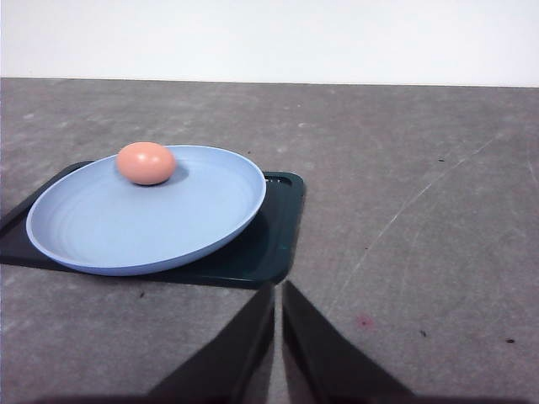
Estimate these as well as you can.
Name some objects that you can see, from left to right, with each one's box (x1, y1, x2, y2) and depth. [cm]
1. black tray: [0, 162, 304, 289], 30.7 cm
2. light blue plate: [26, 146, 265, 276], 34.1 cm
3. orange egg: [116, 142, 176, 185], 36.7 cm

